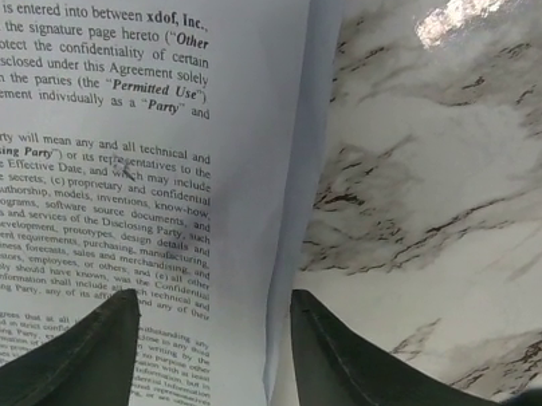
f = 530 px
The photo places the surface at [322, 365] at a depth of four inches.
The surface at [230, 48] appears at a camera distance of five inches.
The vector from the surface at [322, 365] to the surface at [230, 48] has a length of three inches.
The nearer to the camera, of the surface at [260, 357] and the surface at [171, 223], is the surface at [171, 223].
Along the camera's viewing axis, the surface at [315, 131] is five inches out.
